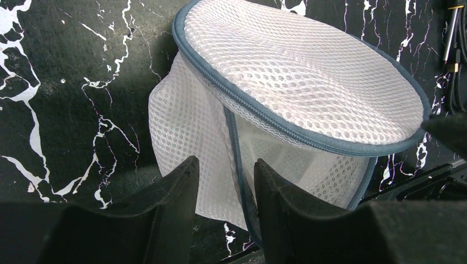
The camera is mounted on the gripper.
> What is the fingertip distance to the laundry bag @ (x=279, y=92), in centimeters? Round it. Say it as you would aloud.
Six centimetres.
